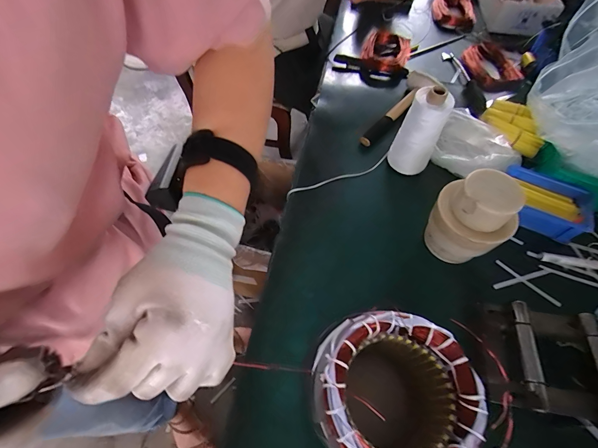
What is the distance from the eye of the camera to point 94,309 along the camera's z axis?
0.316 m

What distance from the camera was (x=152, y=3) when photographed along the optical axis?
0.204 meters

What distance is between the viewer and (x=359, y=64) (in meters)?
0.801

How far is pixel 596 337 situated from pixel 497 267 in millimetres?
145

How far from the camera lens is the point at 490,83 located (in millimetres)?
725

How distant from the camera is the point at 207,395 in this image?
3.497 feet

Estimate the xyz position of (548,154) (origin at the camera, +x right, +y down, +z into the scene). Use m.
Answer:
(0.465, -0.129, 0.573)

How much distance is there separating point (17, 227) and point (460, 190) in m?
0.466

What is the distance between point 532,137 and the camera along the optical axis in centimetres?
58.0

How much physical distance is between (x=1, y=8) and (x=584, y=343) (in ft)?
2.116

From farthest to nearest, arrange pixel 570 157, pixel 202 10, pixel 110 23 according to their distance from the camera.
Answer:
pixel 570 157 > pixel 202 10 > pixel 110 23

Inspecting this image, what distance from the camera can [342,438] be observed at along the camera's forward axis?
10.01 inches

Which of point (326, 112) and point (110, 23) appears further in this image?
point (326, 112)

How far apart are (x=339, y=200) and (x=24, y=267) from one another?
485 millimetres

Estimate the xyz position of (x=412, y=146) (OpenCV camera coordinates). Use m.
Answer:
(0.211, -0.145, 0.571)

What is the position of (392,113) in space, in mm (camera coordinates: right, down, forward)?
(205, -241, 671)

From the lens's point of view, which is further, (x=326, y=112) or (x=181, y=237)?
(x=326, y=112)

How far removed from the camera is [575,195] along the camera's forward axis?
1.791 ft

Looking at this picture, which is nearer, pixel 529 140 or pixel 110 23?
pixel 110 23

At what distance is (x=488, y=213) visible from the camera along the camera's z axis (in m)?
0.404

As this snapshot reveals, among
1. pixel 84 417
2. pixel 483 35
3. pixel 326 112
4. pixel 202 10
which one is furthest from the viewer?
pixel 483 35

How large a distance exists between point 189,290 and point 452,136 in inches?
24.75

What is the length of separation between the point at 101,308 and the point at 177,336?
18.6cm
